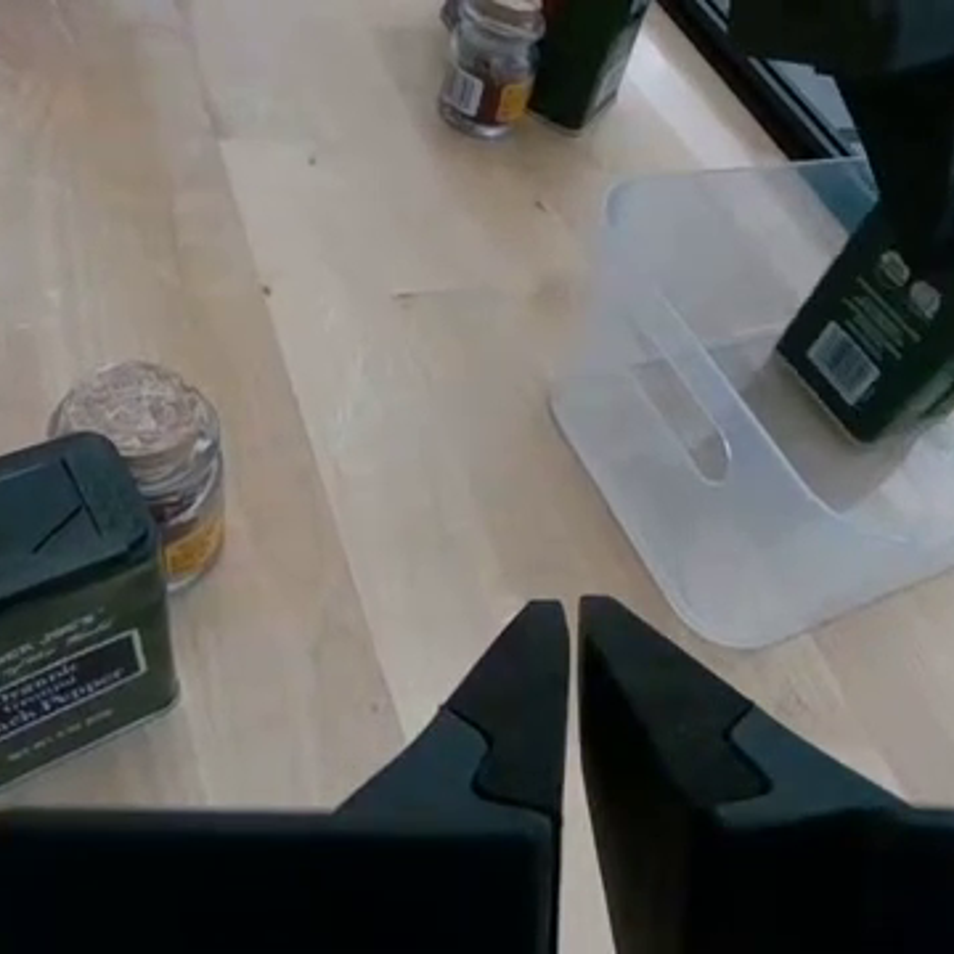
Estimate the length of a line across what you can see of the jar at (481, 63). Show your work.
Real size ≈ 3.9 cm
Edges: (450, 57), (533, 73)
Size in the image = sqrt((533 - 450)^2 + (73 - 57)^2) = 85 px
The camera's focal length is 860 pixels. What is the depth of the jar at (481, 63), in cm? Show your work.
Depth = focal length * real size / size in the image = 860 * 3.9 / 85 = 39.5 cm
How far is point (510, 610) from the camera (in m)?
0.26
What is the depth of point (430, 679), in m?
0.24
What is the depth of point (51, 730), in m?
0.19
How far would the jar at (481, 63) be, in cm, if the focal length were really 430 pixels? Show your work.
Depth = focal length * real size / size in the image = 430 * 3.9 / 85 = 19.7 cm
